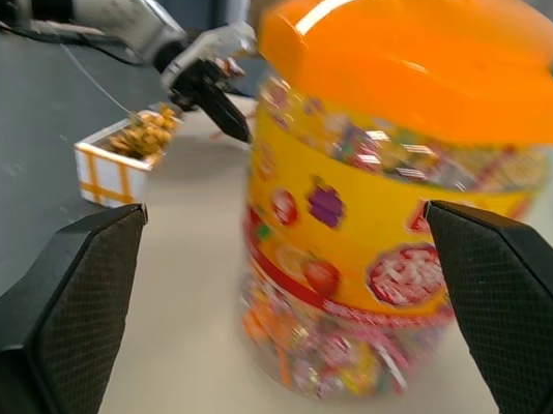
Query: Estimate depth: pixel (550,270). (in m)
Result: 0.066 metres
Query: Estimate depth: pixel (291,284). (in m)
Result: 0.204 metres
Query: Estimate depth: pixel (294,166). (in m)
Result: 0.174 metres
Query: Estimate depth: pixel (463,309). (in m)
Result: 0.087 metres
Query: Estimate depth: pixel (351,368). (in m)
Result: 0.224 metres
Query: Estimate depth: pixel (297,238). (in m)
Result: 0.188 metres
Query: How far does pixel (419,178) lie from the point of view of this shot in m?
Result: 0.153 metres
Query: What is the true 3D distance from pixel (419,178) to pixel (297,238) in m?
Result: 0.062 metres
